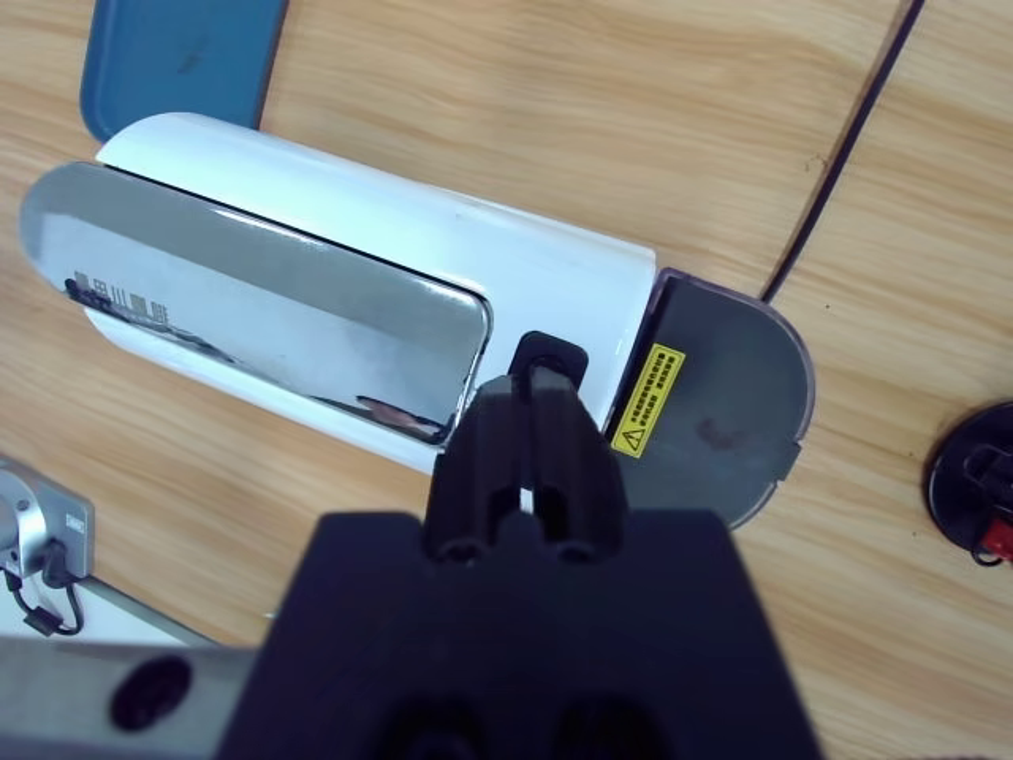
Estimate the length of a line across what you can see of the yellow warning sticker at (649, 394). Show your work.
Physical size ≈ 4.5 cm
Edge pixels: (624, 454), (670, 347)
Size in the image = √((670 - 624)² + (454 - 347)²) = 116 px
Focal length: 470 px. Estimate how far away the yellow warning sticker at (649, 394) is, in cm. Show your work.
Depth = focal length · physical size / size in the image = 470 · 4.5 / 116 = 18.2 cm
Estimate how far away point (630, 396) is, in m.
0.18
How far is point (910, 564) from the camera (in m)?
0.34
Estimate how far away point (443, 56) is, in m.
0.32
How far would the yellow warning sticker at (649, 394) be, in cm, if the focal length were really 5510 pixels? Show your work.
Depth = focal length · physical size / size in the image = 5510 · 4.5 / 116 = 213.8 cm
